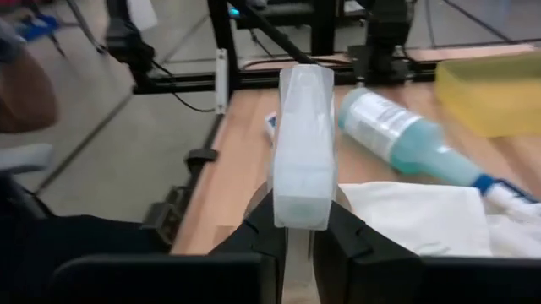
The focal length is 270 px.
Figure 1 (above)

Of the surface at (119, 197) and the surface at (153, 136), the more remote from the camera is the surface at (153, 136).
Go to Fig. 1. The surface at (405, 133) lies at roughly 399 mm from the camera.
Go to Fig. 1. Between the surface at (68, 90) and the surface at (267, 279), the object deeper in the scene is the surface at (68, 90).
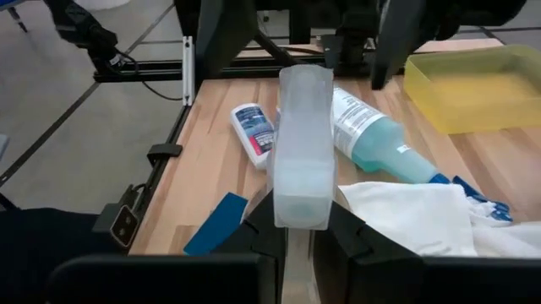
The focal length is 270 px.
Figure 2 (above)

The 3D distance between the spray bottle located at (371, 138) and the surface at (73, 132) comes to 2130 mm.
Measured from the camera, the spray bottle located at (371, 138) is 397 mm away.
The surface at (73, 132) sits 1887 mm from the camera.
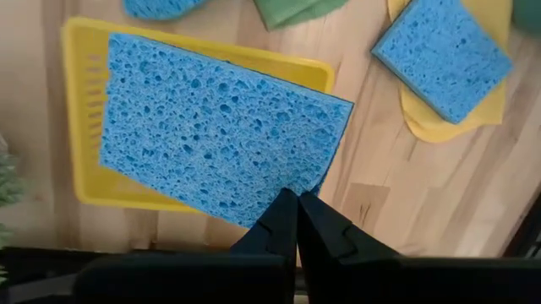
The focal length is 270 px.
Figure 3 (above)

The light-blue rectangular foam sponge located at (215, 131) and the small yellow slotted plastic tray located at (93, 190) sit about 119 mm from each other.
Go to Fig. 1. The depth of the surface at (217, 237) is 382 mm.
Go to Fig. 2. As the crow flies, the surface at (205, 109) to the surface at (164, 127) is 1402 mm.
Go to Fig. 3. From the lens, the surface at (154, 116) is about 115 mm away.
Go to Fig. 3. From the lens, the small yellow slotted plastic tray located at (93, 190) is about 176 mm away.
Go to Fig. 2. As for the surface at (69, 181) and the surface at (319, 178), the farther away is the surface at (69, 181).
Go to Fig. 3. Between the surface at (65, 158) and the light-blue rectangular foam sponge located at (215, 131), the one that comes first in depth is the light-blue rectangular foam sponge located at (215, 131).
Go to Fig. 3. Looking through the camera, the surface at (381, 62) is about 232 mm away.
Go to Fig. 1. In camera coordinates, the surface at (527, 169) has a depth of 419 mm.
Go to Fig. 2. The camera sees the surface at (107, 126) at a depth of 1912 mm.
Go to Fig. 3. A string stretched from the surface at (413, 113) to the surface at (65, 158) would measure 302 mm.
